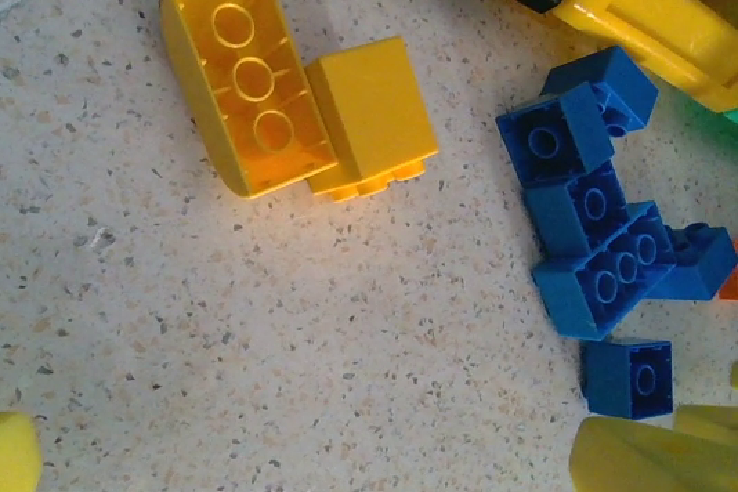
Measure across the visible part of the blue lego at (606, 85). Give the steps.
True size ≈ 3.9 cm
Edge pixels: (568, 62), (650, 113)
Apparent size = sqrt((650 - 568)^2 + (113 - 62)^2) = 97 px
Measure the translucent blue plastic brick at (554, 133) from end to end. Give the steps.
True size ≈ 3.3 cm
Edge pixels: (541, 99), (572, 176)
Apparent size = sqrt((572 - 541)^2 + (176 - 99)^2) = 83 px
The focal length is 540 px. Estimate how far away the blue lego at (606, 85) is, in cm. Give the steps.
Distance = focal length * true size / apparent size = 540 * 3.9 / 97 = 21.7 cm
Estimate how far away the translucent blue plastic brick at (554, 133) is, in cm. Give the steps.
Distance = focal length * true size / apparent size = 540 * 3.3 / 83 = 21.5 cm
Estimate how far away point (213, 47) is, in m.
0.155
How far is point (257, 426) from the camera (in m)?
0.173
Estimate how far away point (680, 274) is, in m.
0.244
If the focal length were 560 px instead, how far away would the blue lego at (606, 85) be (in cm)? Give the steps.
Distance = focal length * true size / apparent size = 560 * 3.9 / 97 = 22.5 cm
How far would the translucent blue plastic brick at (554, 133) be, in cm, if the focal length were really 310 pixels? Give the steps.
Distance = focal length * true size / apparent size = 310 * 3.3 / 83 = 12.3 cm
